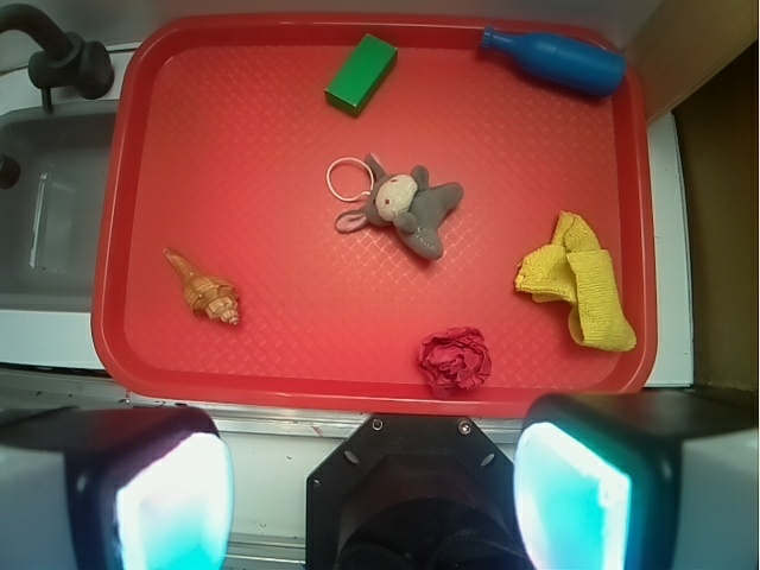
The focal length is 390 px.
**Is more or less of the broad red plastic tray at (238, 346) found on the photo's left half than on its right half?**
more

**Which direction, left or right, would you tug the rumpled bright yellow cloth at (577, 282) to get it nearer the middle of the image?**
left

